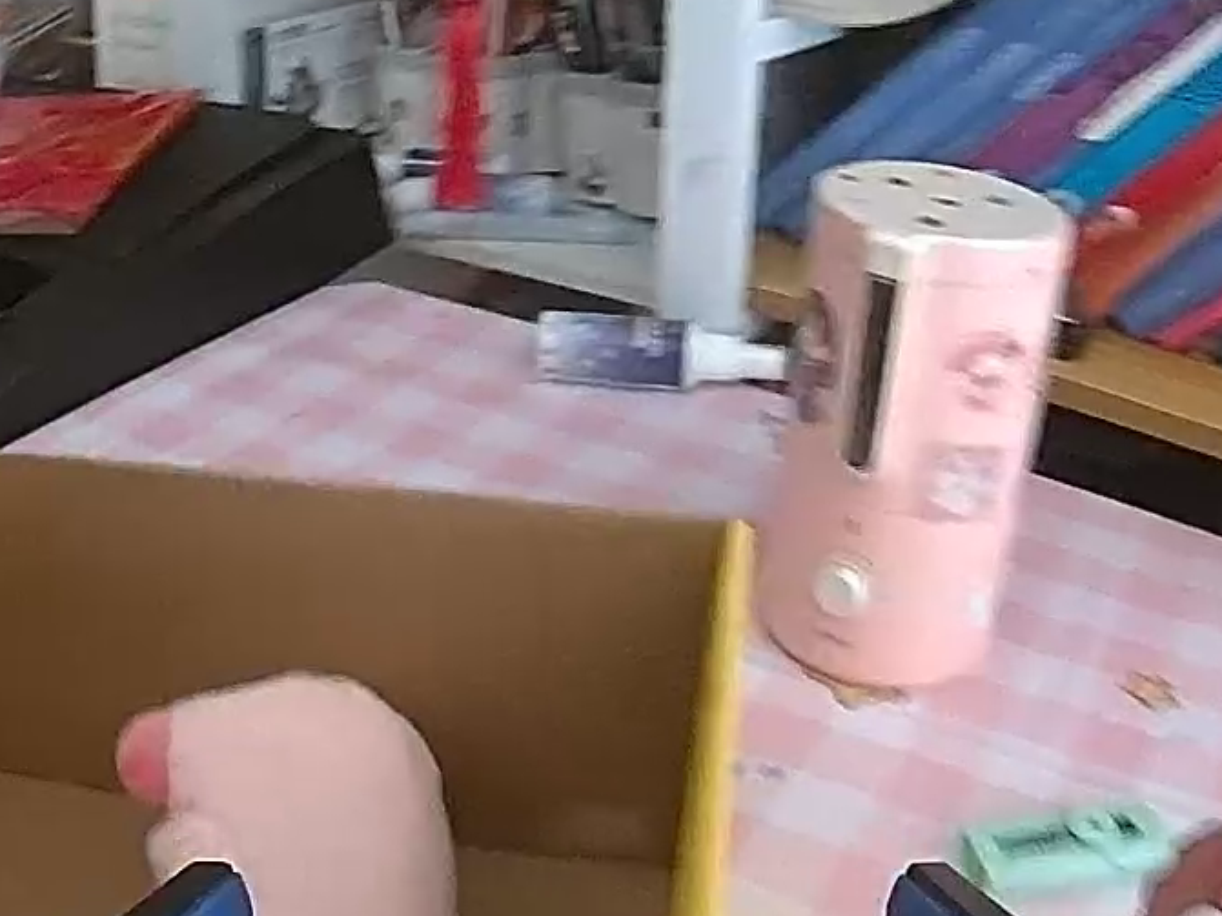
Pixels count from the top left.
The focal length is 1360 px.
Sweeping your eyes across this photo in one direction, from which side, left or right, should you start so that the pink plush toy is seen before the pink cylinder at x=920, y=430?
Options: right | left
left

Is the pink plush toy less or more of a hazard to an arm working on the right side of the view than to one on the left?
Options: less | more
less

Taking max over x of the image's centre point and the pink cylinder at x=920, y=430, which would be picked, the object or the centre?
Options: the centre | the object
the object

